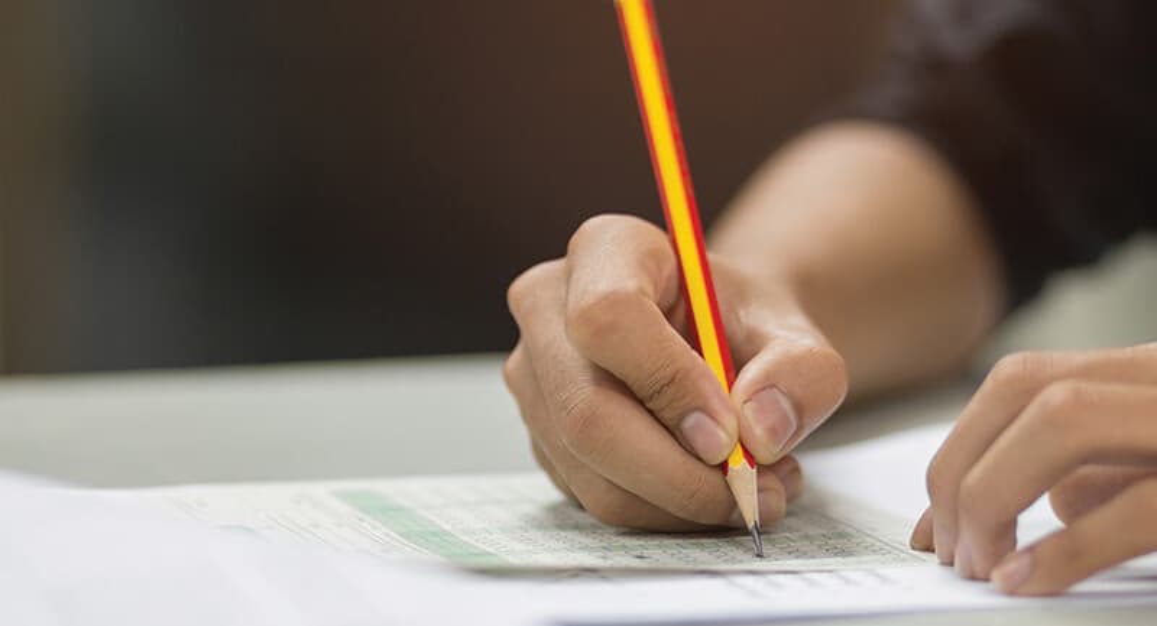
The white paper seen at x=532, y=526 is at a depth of 526 mm.
